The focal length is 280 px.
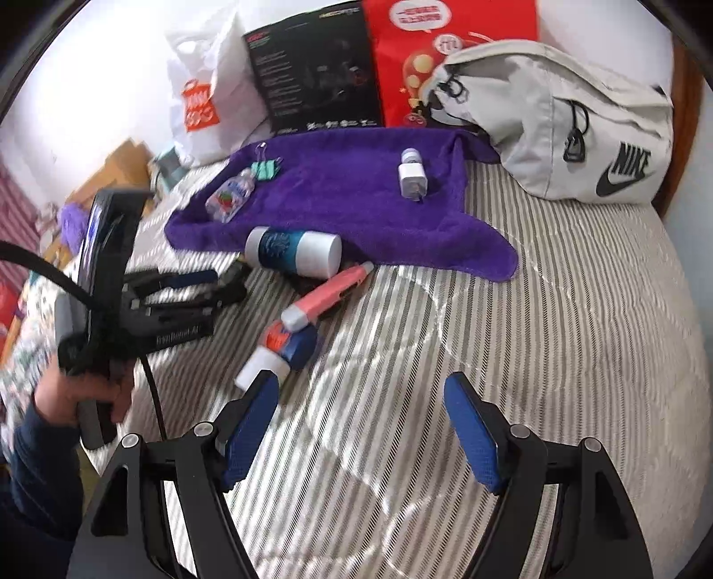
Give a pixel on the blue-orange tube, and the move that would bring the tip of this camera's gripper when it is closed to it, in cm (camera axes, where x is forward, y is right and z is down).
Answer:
(285, 345), offset (5.4, -5.4, -0.7)

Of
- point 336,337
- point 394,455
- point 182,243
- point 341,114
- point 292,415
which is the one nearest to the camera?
point 394,455

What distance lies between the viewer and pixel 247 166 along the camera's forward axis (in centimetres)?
36.2

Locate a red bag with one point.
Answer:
[446, 58]

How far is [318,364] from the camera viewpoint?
19.2 cm

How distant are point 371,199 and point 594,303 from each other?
24.2 cm

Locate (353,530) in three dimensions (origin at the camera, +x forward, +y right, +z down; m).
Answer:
(0.126, -0.005, 0.140)

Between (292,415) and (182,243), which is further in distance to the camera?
(182,243)

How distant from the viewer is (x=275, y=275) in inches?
9.76

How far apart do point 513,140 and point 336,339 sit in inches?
11.11

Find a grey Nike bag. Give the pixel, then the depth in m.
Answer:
(557, 129), 0.175 m

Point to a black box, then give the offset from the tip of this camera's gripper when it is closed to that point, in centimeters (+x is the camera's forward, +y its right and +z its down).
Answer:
[312,71], offset (18.1, -7.9, -39.8)

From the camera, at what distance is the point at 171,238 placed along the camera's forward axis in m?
0.288

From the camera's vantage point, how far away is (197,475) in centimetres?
5.3

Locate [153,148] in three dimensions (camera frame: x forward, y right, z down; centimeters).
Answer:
(60.2, -69.7, -51.7)

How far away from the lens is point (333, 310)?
215mm

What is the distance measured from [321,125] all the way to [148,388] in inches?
18.20

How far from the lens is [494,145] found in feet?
0.863

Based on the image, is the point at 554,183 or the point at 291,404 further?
the point at 554,183

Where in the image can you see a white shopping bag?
[210,89]

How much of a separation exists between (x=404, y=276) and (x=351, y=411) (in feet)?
0.375

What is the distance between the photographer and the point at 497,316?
0.617 feet
